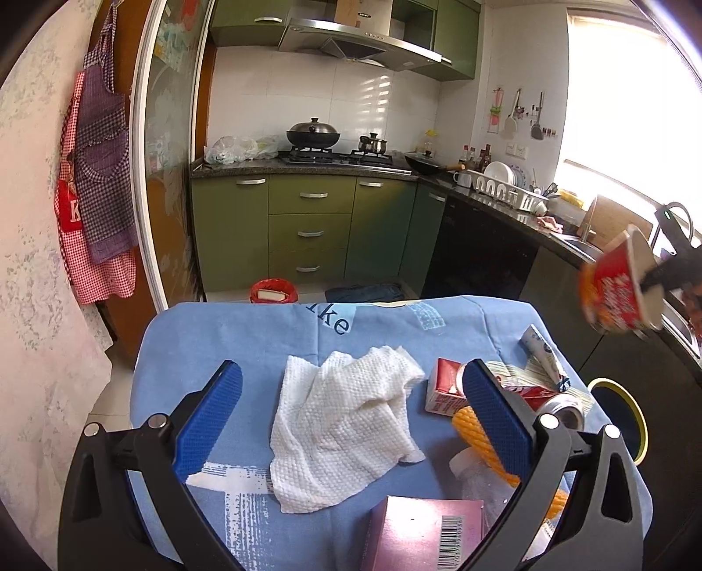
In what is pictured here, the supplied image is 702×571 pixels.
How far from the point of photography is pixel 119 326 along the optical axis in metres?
0.766

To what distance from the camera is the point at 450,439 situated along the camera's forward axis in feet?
0.776

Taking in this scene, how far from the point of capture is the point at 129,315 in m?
0.752

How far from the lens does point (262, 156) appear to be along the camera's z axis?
1.424m

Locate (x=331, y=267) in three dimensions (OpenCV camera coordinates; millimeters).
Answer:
(-102, -132, 1613)

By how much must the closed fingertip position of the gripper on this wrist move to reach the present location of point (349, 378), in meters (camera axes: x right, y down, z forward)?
(0.001, 0.047, 0.110)

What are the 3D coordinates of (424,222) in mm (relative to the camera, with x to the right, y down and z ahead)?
(441, -388, 1485)

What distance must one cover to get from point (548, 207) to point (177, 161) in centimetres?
188.3

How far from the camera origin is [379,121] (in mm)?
1683

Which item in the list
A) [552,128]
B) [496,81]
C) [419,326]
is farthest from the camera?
[496,81]

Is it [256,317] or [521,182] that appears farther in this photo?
[521,182]

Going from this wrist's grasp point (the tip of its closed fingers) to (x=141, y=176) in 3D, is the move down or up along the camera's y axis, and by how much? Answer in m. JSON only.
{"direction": "up", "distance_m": 0.339}

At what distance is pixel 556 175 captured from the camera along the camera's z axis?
107.7 centimetres

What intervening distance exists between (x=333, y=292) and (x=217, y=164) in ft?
3.399

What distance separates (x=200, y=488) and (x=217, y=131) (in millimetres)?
1827

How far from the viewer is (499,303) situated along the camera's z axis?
1.424 feet

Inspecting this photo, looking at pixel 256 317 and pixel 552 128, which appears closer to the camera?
pixel 256 317

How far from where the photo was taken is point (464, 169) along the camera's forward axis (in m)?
1.406

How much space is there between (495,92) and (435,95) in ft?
1.783

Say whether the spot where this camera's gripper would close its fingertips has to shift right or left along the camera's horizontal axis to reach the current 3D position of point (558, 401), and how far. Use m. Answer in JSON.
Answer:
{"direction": "right", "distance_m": 0.149}

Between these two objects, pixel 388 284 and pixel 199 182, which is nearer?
pixel 199 182

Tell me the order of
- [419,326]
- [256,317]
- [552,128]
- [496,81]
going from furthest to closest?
[496,81] > [552,128] > [419,326] > [256,317]

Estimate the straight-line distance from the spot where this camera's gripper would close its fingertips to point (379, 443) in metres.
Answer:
0.136

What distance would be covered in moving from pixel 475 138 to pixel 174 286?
1.981m

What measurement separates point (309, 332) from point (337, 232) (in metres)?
1.220

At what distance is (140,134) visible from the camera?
0.456m

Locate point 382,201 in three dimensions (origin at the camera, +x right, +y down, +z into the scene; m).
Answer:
(0.196, -0.504, 1.479)
